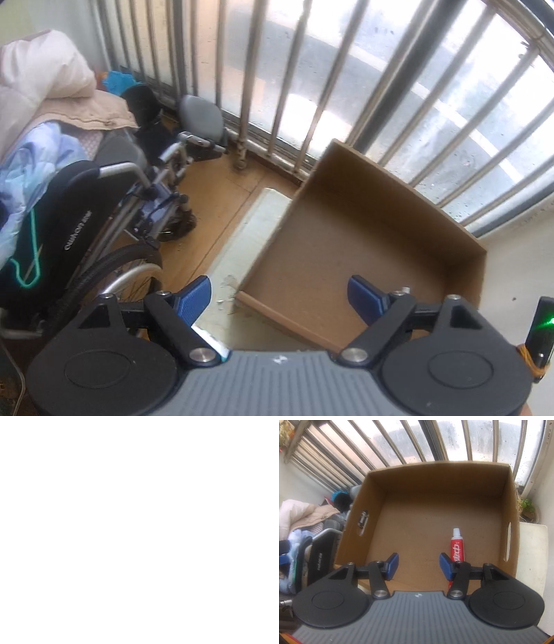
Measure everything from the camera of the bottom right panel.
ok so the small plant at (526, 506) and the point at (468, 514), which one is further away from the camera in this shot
The small plant at (526, 506).

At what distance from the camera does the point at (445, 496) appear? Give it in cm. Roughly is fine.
36cm.

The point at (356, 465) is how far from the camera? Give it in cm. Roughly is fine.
78cm.

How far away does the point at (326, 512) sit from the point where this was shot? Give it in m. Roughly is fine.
0.75m.

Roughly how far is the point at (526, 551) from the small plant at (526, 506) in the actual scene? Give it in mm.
504mm.

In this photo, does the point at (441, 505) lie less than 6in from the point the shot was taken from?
No.

